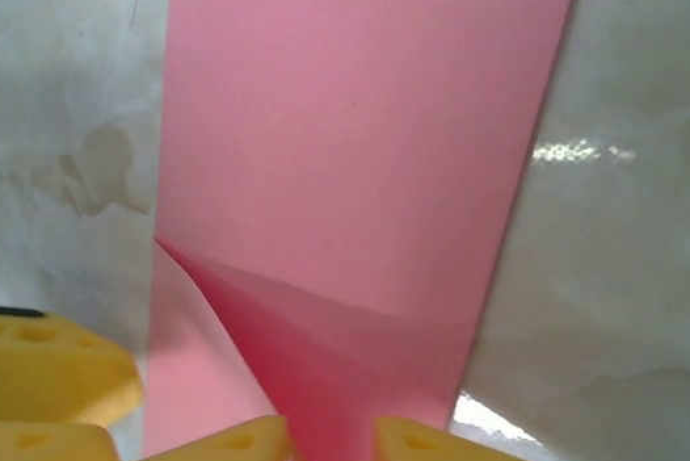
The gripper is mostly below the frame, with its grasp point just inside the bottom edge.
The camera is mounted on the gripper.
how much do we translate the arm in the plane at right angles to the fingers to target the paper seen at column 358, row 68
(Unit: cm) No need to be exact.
That's 1 centimetre right and 6 centimetres up.
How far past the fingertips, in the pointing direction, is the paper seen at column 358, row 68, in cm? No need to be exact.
4 centimetres along the approach axis.
